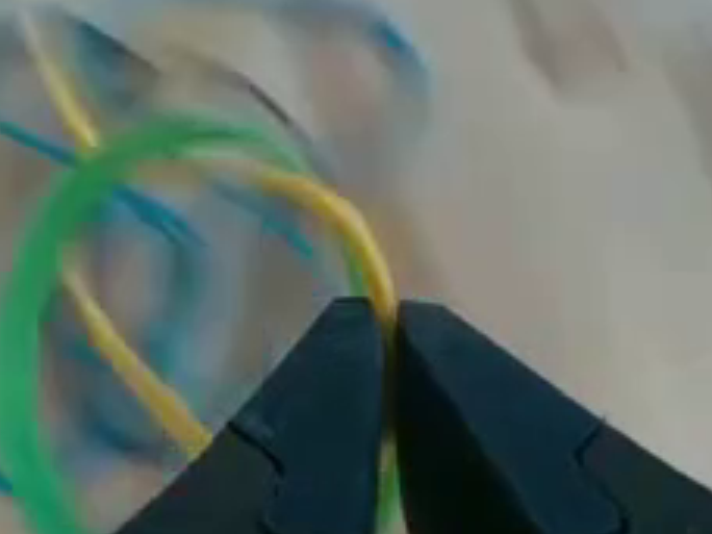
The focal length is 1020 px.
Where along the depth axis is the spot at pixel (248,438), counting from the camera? 7.4 centimeters
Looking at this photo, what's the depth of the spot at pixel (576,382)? 19.6 centimeters
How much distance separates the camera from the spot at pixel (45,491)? 18.8 centimeters
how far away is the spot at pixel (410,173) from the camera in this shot 19.3 centimeters
